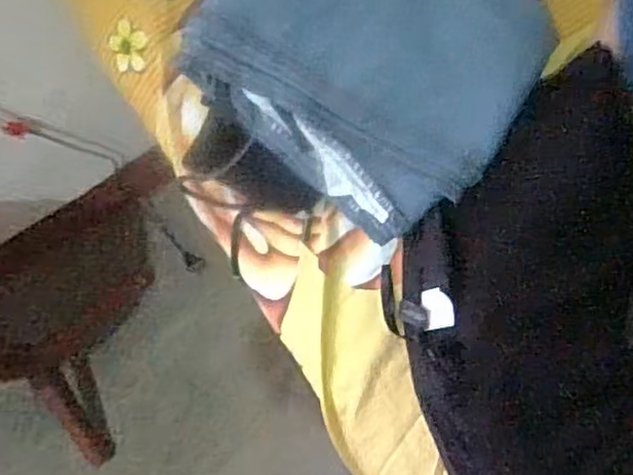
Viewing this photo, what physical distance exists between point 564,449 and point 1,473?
1.034 meters

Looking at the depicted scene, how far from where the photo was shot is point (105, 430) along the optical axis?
122.2cm

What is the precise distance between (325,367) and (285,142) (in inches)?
7.45

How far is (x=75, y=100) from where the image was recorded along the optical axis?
2.996ft

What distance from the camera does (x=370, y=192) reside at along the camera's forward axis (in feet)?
1.604

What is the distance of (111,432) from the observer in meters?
1.221

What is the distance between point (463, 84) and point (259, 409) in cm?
83.3

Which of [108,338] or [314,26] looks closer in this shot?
[314,26]

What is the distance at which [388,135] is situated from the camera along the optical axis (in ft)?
1.591

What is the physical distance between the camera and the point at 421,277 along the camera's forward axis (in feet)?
1.684

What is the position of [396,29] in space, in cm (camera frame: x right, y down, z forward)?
(6.0, -15.4, 47.4)

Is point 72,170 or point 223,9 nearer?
point 223,9

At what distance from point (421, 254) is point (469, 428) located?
0.144 meters

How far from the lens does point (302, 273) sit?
55.5 centimetres

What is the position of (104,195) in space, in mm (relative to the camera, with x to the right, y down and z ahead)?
(-329, -71, 1165)

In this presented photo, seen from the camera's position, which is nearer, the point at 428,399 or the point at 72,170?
the point at 428,399

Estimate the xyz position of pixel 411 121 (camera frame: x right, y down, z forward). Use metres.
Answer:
(0.073, -0.088, 0.483)

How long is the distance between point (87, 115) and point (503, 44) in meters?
0.640

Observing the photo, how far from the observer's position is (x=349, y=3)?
47.0 cm

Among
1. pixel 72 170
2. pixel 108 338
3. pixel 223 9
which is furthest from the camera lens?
pixel 108 338

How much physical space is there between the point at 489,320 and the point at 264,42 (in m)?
0.269

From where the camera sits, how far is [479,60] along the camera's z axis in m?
0.478

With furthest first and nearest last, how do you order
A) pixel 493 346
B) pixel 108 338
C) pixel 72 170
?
pixel 108 338 → pixel 72 170 → pixel 493 346
